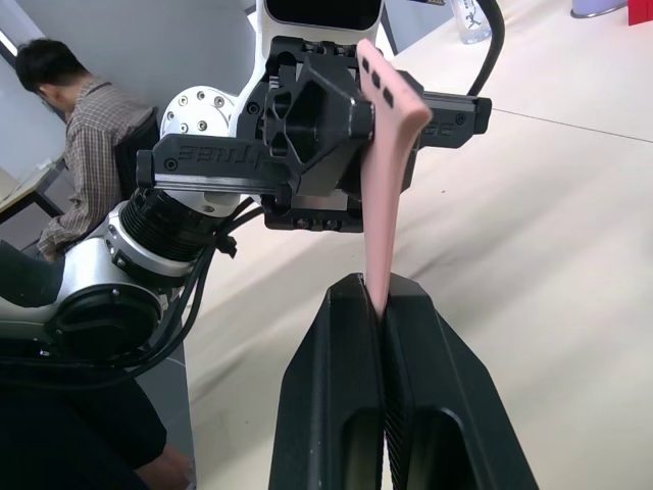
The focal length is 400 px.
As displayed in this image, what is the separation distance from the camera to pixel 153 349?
0.937ft

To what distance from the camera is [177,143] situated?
0.448ft

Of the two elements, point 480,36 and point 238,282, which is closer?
point 238,282

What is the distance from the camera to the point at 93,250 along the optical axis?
0.882 ft

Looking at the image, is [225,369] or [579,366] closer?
[579,366]

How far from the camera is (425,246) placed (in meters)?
0.318

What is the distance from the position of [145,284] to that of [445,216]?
0.235 m

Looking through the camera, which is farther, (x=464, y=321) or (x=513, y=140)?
(x=513, y=140)

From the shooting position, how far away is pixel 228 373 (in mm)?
316

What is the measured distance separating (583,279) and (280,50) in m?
0.211

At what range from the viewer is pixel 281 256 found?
0.405 meters

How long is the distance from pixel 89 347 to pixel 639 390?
1.023 feet

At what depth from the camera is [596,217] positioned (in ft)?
0.867

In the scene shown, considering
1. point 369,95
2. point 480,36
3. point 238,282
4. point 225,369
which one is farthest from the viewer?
point 480,36

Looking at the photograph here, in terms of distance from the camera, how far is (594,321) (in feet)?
0.705

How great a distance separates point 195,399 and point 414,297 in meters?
0.286

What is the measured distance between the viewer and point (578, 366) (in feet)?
0.662

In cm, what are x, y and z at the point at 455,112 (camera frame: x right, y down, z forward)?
(4.6, -4.7, 14.1)

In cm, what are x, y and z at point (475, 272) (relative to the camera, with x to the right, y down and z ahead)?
(10.3, 1.8, 27.7)

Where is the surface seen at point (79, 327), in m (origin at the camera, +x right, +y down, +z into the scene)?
(-0.157, 0.051, 0.254)

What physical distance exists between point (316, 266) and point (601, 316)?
0.218 m

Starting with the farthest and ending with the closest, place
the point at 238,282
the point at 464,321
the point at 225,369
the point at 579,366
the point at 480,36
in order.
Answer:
1. the point at 480,36
2. the point at 238,282
3. the point at 225,369
4. the point at 464,321
5. the point at 579,366

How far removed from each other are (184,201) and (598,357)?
242mm
